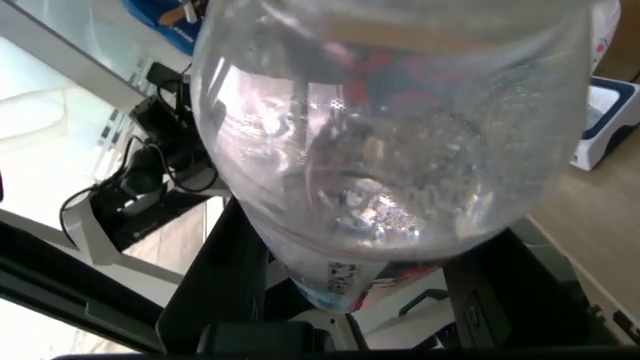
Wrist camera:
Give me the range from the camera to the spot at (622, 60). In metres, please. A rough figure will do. Around 0.52 metres
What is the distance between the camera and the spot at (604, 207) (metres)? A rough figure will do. Around 0.44 metres
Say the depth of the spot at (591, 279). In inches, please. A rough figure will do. Around 16 inches
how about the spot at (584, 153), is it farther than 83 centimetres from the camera No
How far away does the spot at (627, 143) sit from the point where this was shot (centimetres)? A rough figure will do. Around 46 centimetres
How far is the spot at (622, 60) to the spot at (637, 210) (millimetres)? Around 263 millimetres
